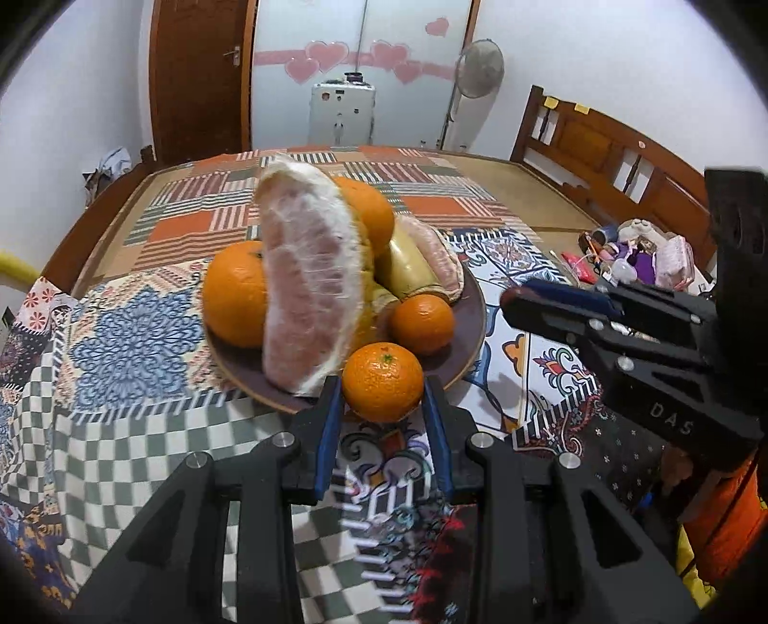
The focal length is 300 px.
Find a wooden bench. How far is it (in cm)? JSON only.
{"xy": [600, 144], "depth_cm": 90.5}
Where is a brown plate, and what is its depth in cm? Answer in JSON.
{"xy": [468, 336], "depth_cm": 17.8}
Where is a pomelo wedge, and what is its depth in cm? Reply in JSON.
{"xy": [310, 288], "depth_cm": 12.5}
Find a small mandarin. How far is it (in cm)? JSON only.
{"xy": [383, 382], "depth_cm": 10.3}
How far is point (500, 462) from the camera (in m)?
0.065
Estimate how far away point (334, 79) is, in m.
1.463
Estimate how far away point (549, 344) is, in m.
0.212
